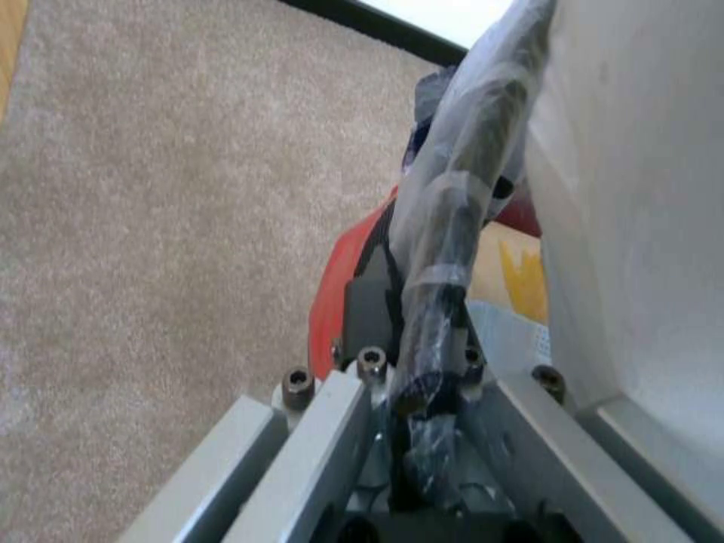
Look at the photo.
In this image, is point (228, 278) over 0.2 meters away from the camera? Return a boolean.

True

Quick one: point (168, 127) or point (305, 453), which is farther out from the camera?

Point (168, 127)

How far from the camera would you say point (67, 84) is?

0.457 meters

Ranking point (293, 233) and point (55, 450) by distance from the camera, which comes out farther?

Point (293, 233)

